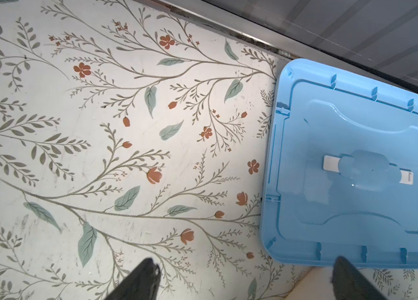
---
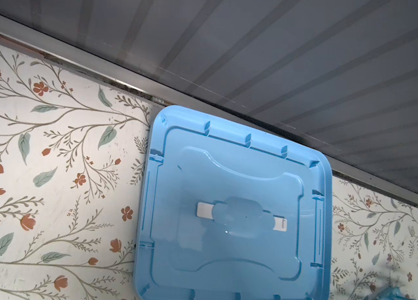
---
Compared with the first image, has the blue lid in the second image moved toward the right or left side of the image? left
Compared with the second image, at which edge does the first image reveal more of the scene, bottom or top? bottom
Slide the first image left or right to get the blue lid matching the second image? left
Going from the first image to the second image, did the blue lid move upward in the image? no
